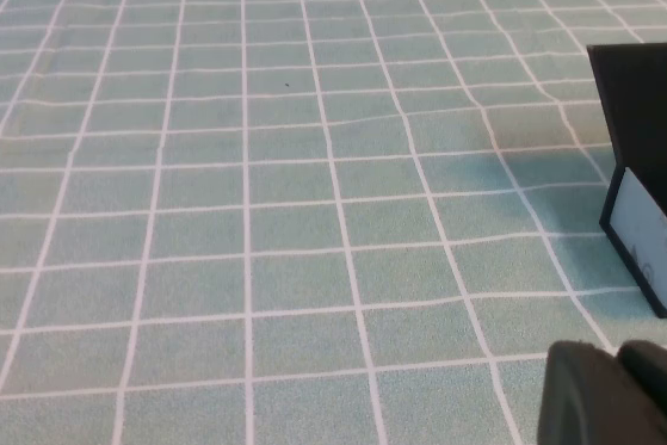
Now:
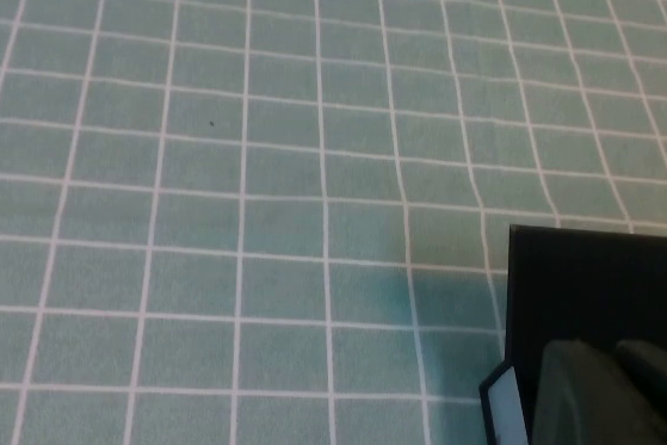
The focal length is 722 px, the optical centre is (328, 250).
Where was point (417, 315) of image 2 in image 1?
[516, 181]
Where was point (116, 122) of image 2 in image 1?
[201, 93]
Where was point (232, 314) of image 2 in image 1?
[332, 198]
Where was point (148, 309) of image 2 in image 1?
[251, 202]
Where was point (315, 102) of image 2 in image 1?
[378, 62]
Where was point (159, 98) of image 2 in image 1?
[237, 76]
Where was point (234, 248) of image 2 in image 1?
[324, 156]
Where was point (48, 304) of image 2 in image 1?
[158, 207]
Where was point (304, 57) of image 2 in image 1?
[361, 39]
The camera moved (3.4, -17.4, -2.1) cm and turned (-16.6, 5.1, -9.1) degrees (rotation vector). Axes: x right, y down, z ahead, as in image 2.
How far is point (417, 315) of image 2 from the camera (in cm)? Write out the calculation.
Match in image 1: (516, 181)
Lens distortion: small
With the camera's turn undone = (516, 181) rotated by (16.6, -5.1, 9.1) degrees = (485, -10)
Disparity in y = -10 − 315 = -325 px
Pixels from centre = -10 − 250 = -260 px
Depth = (focal length × move down − pixels from centre × move ahead) / disparity = (722 × (-17.4) − (-260) × (-2.1)) / (-325) = (-12562.8 − 546) / (-325) = -13108.8 / (-325) = 40.3 cm
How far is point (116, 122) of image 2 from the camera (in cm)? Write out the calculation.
Match in image 1: (201, 93)
Lens distortion: small
With the camera's turn undone = (201, 93) rotated by (16.6, -5.1, 9.1) degrees = (162, -181)
Disparity in y = -181 − 122 = -303 px
Pixels from centre = -181 − 250 = -431 px
Depth = (focal length × move down − pixels from centre × move ahead) / disparity = (722 × (-17.4) − (-431) × (-2.1)) / (-303) = (-12562.8 − 905.1) / (-303) = -13467.9 / (-303) = 44.4 cm
